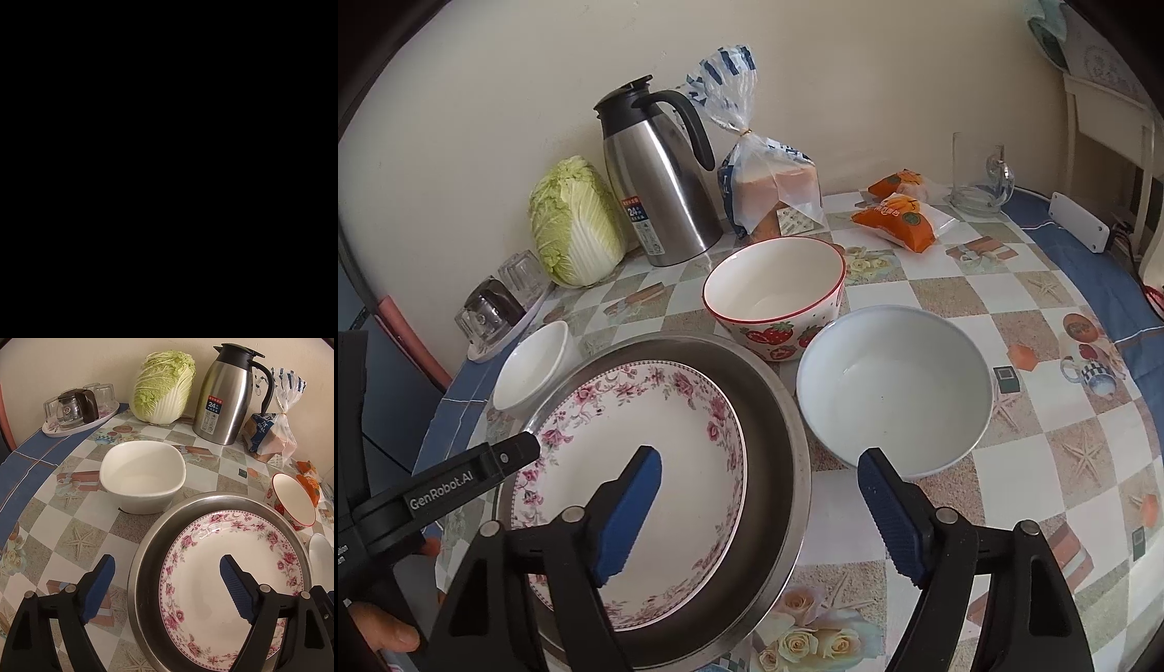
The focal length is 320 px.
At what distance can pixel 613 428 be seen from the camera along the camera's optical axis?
21.9 centimetres

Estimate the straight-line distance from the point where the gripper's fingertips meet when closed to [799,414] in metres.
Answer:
0.041

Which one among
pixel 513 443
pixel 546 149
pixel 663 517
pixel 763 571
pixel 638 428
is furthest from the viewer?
pixel 546 149

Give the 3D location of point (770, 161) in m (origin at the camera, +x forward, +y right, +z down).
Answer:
(0.322, 0.016, -0.241)

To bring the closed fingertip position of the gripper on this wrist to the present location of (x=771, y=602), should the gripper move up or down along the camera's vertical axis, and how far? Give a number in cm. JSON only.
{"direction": "down", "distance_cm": 5.8}

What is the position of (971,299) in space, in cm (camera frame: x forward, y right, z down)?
(24.7, 20.5, -6.2)

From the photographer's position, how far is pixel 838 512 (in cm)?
17.4

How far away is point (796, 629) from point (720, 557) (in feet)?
0.257

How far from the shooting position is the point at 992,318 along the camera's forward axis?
0.748 feet

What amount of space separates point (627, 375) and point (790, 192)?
0.907 ft

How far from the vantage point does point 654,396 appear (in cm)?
22.0

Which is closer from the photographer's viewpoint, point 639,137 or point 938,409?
point 938,409

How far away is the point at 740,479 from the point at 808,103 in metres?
0.509

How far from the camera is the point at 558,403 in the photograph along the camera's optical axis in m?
0.217

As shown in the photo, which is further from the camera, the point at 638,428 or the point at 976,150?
the point at 976,150

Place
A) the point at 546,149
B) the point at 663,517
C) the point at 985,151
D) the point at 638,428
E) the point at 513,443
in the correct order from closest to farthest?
the point at 513,443 → the point at 663,517 → the point at 638,428 → the point at 985,151 → the point at 546,149

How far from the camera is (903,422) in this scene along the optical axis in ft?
0.612

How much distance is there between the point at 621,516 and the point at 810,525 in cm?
13.2

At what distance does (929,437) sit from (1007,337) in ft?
0.449

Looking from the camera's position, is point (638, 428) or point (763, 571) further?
point (638, 428)

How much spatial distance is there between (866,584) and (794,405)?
11.4 centimetres

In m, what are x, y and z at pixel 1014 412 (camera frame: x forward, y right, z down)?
(0.173, 0.188, 0.035)

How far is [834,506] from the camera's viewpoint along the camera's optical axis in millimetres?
177

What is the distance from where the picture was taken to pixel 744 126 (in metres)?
0.302

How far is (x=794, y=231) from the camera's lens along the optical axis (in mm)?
391

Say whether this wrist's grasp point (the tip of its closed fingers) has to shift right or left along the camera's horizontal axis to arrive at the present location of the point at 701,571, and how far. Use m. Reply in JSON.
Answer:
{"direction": "left", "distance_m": 0.027}

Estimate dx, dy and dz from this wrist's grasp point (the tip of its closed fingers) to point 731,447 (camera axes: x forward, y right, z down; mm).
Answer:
(38, -15, 8)
